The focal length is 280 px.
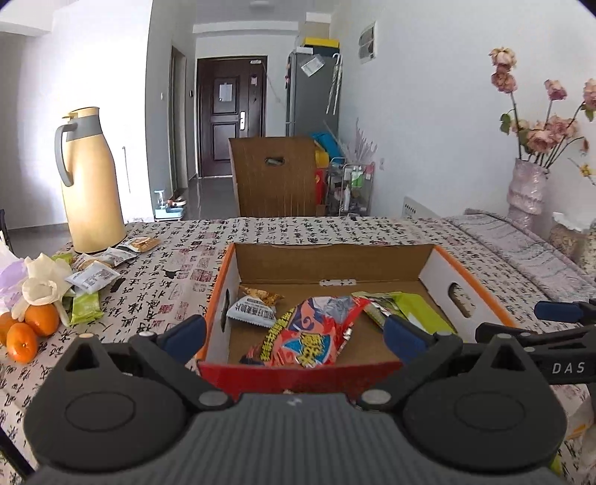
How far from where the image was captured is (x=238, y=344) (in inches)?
12.26

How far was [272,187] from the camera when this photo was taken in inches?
46.53

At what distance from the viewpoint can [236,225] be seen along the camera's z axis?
2.124 ft

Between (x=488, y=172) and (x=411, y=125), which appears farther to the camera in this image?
(x=411, y=125)

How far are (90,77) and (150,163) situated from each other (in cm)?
120.0

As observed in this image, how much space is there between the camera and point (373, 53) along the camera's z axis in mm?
1771

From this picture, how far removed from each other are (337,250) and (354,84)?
2471 mm

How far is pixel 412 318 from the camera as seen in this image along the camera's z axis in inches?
12.78

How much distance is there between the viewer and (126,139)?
2.16 metres

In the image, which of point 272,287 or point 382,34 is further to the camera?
point 382,34

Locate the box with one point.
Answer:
(443, 272)

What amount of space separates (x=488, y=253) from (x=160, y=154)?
311.5 centimetres

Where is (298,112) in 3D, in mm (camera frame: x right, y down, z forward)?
(29, -1472, 2779)

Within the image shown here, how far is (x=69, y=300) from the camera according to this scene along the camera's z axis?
31.7 cm

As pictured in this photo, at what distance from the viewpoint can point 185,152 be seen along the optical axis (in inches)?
142.99

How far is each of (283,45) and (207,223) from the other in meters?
4.49

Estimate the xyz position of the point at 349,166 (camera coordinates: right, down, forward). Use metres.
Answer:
(0.404, -0.614, 2.013)

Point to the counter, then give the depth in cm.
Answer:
(298,231), 62.4 cm

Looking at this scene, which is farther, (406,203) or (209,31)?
(209,31)
